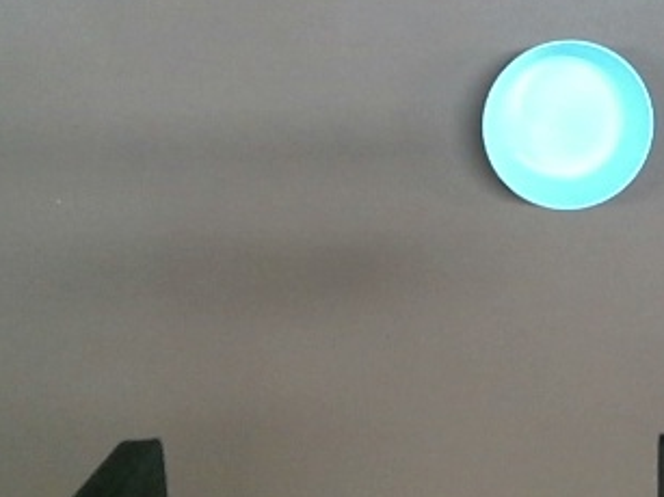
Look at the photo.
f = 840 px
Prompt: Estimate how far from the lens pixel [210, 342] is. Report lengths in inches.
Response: 27.3 inches

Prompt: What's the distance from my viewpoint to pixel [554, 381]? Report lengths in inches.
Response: 25.8 inches

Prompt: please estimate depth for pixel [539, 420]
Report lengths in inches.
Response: 26.3 inches

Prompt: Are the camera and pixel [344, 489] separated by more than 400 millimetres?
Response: yes

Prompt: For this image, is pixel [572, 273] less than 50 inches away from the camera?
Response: yes

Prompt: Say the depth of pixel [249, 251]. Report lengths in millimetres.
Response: 666 millimetres

